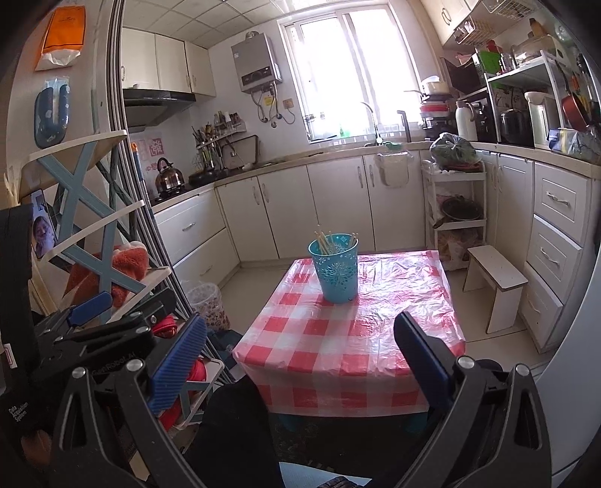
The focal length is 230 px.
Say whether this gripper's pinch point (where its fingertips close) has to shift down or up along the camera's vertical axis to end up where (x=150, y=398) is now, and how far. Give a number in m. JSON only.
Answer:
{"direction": "down", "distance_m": 0.018}

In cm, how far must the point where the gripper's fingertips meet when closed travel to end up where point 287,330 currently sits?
46.0

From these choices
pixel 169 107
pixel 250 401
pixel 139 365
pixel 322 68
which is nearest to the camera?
pixel 139 365

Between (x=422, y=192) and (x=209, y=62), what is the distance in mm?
2364

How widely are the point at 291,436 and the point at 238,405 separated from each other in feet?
1.253

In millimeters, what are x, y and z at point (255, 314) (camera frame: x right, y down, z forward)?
(-278, 389, 1370)

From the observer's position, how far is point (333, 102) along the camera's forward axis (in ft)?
5.591

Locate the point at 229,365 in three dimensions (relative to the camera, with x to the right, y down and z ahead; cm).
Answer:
(-33.8, 54.6, 97.2)

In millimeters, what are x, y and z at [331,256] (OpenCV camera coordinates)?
(74, 13, 545)

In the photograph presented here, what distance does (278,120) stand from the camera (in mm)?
1837

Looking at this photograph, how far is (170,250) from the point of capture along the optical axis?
1244 mm

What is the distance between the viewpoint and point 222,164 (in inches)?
79.38

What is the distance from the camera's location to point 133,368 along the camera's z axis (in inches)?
2.48

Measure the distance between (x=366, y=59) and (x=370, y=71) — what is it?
0.135m

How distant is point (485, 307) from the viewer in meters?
0.878

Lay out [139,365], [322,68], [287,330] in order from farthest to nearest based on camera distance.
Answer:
[322,68], [287,330], [139,365]

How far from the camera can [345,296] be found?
60.5 centimetres

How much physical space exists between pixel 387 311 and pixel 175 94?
1883 mm

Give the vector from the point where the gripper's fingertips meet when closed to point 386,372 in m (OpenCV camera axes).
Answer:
(0.162, 0.194, 0.244)

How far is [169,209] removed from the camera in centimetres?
123.8

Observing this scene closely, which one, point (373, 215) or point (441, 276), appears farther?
point (373, 215)

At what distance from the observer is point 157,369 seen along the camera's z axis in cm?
6.8

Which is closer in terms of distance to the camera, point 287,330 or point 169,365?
point 169,365

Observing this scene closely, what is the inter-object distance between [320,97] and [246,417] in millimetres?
2184

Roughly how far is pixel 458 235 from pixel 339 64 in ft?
5.649

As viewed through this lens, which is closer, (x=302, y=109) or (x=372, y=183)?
(x=372, y=183)

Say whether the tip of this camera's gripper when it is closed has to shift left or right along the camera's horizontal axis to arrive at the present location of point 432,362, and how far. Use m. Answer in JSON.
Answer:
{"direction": "right", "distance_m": 0.054}
